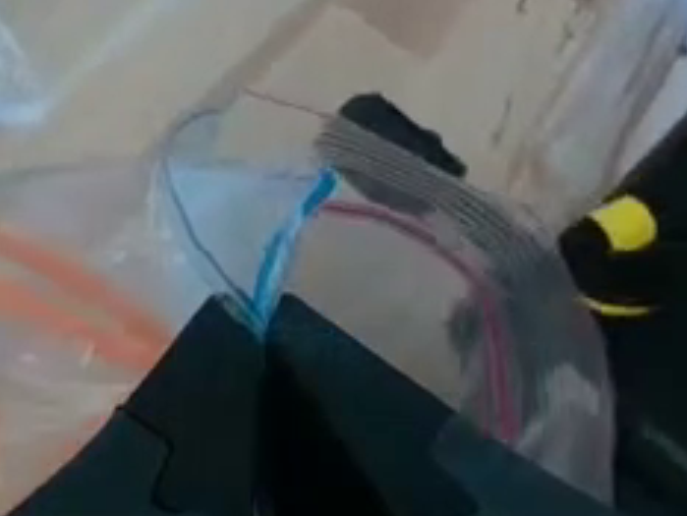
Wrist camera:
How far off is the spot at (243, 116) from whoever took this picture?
32.7 centimetres
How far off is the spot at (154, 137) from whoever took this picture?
30.9 centimetres
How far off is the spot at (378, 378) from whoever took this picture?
8.5 centimetres
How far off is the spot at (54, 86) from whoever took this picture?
30.2 centimetres
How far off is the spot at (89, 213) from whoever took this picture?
27.6 centimetres
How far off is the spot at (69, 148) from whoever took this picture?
29.4 centimetres
